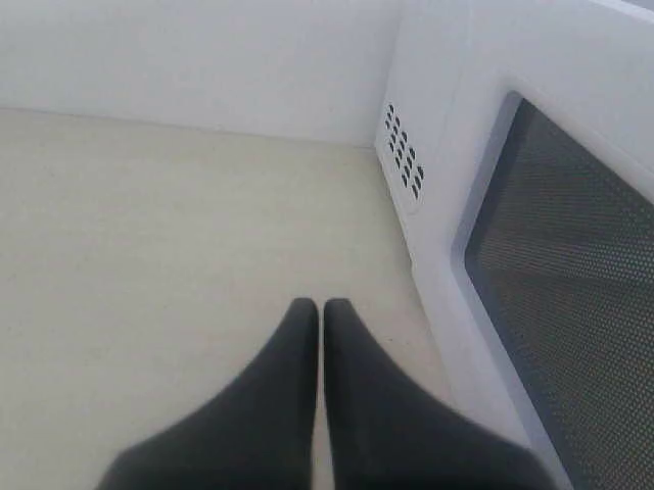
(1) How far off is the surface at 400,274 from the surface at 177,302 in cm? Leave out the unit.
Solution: 19.3
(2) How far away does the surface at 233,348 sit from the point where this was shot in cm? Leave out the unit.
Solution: 35.3
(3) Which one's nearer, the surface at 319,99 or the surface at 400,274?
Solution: surface at 400,274
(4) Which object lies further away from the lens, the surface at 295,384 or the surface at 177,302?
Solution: surface at 177,302
